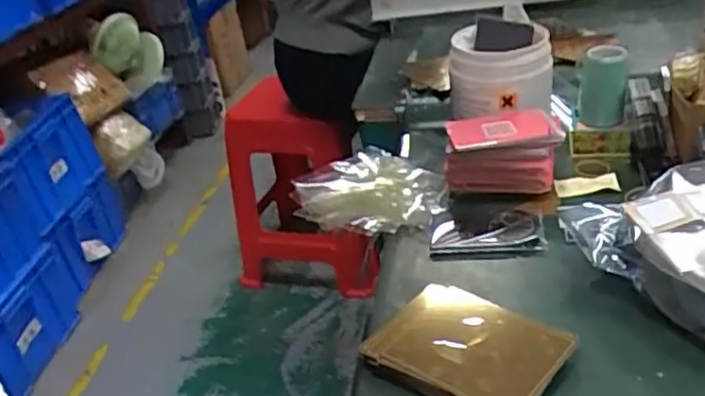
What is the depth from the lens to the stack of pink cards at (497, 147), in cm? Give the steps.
Opposite edges: (447, 136), (564, 136)
Physical size parallel to the image plane ≈ 10.1 cm
Size in pixels = 564 - 447 = 117 px
Focal length ≈ 660 px
Distance = focal length × physical size / size in pixels = 660 × 10.1 / 117 = 57.0 cm
